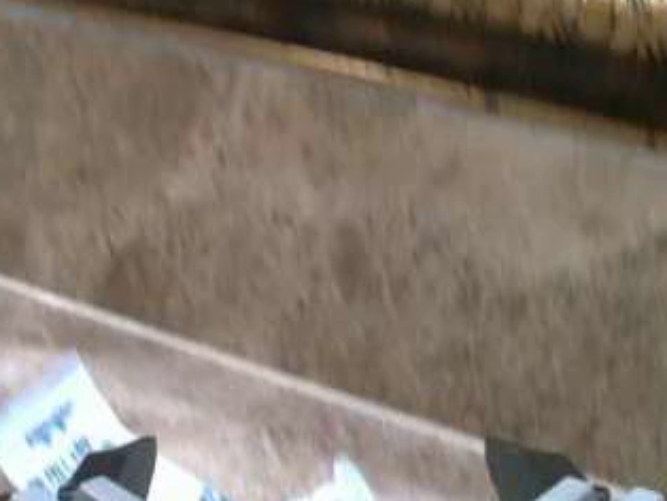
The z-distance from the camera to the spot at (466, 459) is 34.2 cm.
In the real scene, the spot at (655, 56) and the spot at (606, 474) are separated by 14.9 cm, point to point.
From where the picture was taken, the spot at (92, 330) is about 37.8 cm away.
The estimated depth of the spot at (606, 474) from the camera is 34.3 cm.
